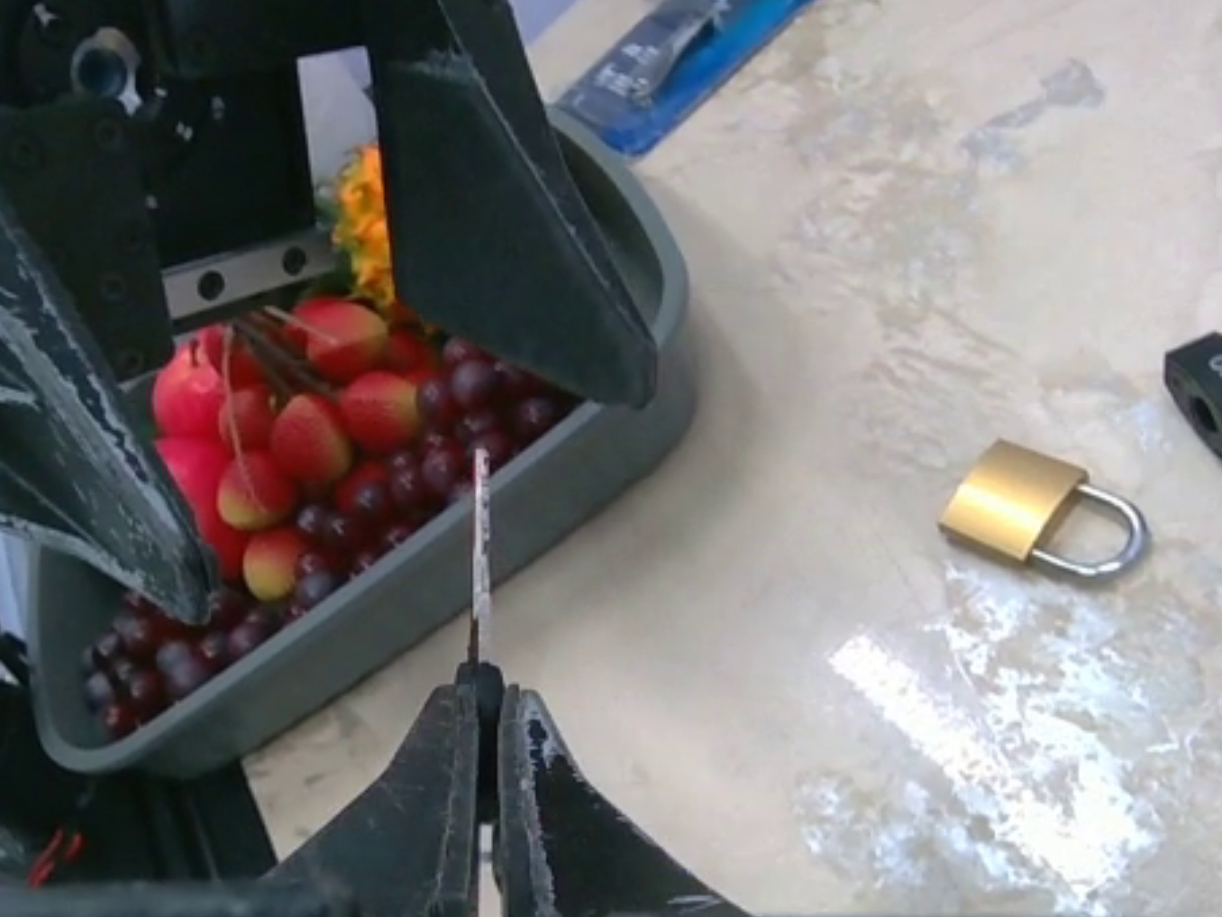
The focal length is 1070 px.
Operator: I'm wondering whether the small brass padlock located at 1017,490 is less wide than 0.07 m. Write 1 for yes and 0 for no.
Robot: 1
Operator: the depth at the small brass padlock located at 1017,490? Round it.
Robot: 34 cm, roughly.
